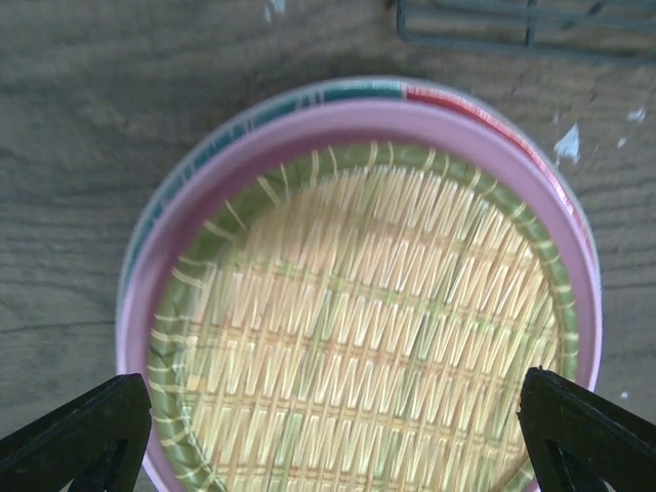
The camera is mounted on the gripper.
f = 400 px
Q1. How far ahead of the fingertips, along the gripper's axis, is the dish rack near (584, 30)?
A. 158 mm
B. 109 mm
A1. A

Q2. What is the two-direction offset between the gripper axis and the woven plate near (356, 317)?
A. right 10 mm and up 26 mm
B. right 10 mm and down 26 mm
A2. B

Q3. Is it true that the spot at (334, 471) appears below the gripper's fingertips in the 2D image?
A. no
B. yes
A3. B

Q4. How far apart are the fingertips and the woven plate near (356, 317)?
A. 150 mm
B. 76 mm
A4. B

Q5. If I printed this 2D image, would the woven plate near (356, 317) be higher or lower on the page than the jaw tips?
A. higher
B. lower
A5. A

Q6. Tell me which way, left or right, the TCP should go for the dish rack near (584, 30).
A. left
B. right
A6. B

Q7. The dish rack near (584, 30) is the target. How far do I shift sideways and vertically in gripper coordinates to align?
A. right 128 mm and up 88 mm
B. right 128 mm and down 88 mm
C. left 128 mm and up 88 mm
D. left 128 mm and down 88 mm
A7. A

